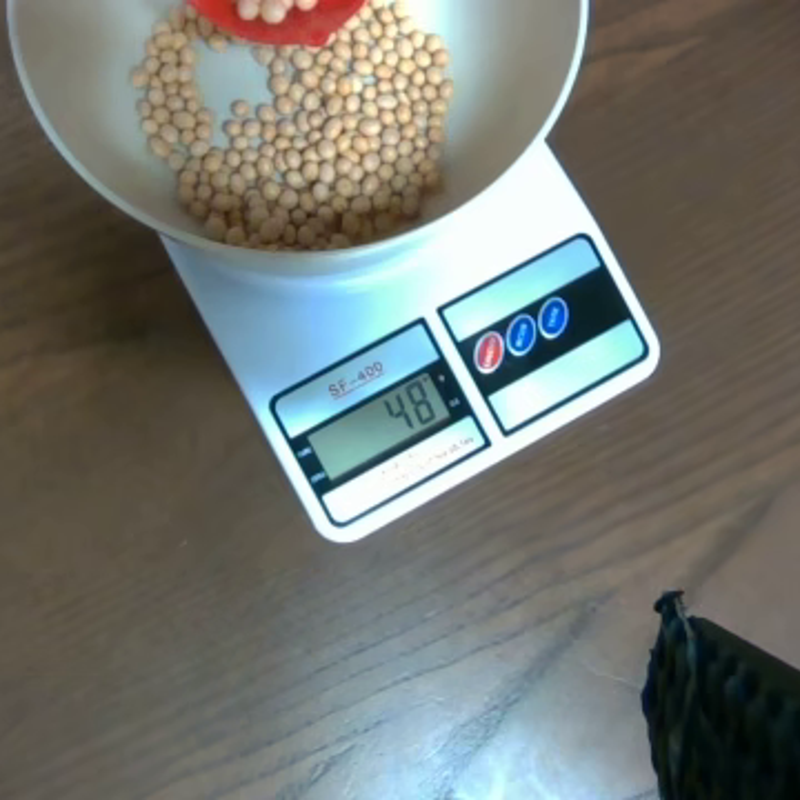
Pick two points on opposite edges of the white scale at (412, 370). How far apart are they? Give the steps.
Physical size: about 15.0 cm
Edges: (247, 397), (589, 216)
Size in pixels = sqrt((589 - 247)^2 + (397 - 216)^2) = 387 px
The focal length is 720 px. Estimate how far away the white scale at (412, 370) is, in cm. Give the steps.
Distance = focal length * physical size / size in pixels = 720 * 15.0 / 387 = 27.9 cm
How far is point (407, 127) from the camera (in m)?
0.261
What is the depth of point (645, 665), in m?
0.274
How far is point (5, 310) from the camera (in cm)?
29.6
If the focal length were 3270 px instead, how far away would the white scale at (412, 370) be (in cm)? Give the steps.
Distance = focal length * physical size / size in pixels = 3270 * 15.0 / 387 = 126.7 cm
